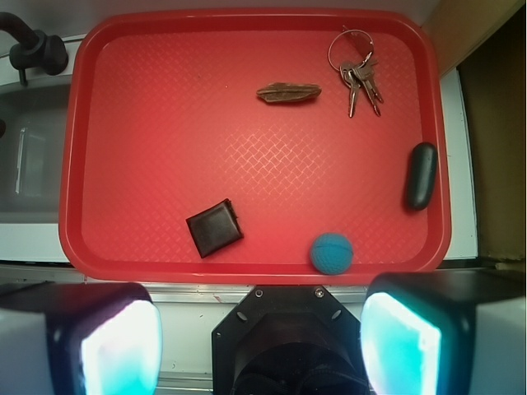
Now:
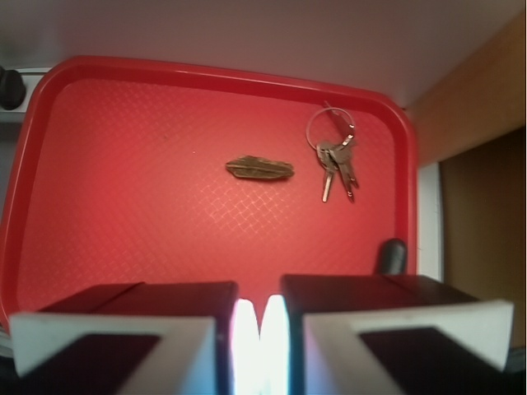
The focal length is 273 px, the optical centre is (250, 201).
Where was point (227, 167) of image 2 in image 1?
[258, 94]
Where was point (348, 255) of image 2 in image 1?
[380, 164]
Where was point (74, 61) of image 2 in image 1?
[110, 21]
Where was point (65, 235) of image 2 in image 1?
[122, 172]
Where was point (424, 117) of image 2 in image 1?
[438, 28]
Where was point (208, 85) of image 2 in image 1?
[232, 25]
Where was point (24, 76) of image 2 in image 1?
[65, 44]
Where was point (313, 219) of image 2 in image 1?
[343, 134]
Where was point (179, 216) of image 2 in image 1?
[219, 144]
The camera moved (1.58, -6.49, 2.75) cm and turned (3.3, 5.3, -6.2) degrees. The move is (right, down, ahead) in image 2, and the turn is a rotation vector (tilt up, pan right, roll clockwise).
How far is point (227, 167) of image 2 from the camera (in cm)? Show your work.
Match in image 1: (258, 94)
Lens distortion: small
With the camera's turn undone = (258, 94) rotated by (-3.3, -5.3, 6.2) degrees = (243, 112)
Shift in y = 112 - 167 = -55 px
Pixels from centre = 112 - 201 = -89 px
Depth = (focal length * move down - pixels from centre * move ahead) / shift = (273 * (-6.49) - (-89) * 2.75) / (-55) = (-1771.77 - (-244.75)) / (-55) = -1527.02 / (-55) = 27.8 cm
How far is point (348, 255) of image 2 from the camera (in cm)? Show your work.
Match in image 1: (380, 164)
Lens distortion: small
With the camera's turn undone = (380, 164) rotated by (-3.3, -5.3, 6.2) degrees = (352, 193)
Shift in y = 193 - 255 = -62 px
Pixels from centre = 193 - 201 = -8 px
Depth = (focal length * move down - pixels from centre * move ahead) / shift = (273 * (-6.49) - (-8) * 2.75) / (-62) = (-1771.77 - (-22)) / (-62) = -1749.77 / (-62) = 28.2 cm
